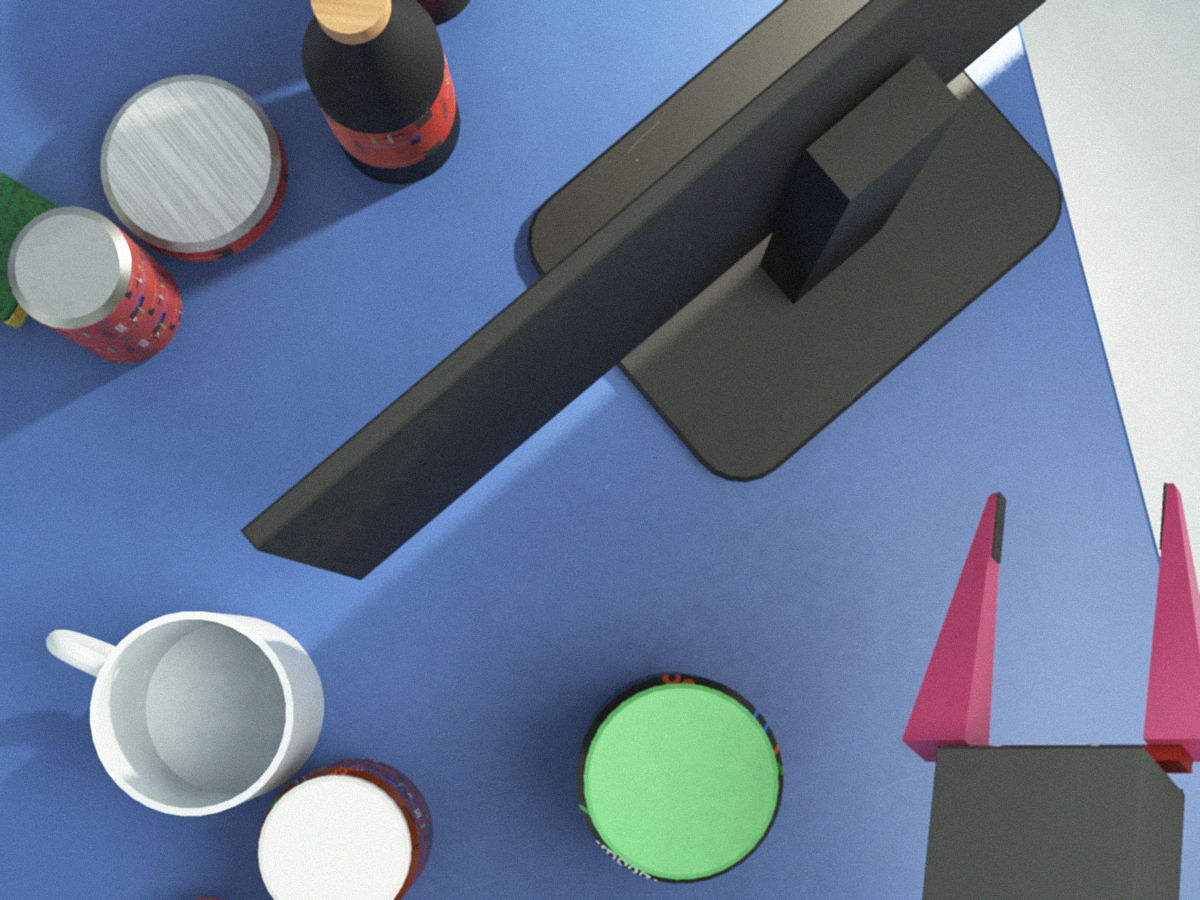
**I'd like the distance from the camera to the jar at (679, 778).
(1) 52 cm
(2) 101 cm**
2

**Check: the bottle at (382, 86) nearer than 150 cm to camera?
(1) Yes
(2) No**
1

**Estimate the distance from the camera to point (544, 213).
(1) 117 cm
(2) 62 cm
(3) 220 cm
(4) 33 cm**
1

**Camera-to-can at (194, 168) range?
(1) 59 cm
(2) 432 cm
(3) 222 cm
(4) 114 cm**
4

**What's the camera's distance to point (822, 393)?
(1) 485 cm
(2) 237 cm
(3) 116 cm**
3

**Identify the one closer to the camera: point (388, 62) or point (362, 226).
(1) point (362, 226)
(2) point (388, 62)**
2

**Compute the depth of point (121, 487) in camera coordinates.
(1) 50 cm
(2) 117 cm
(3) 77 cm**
2

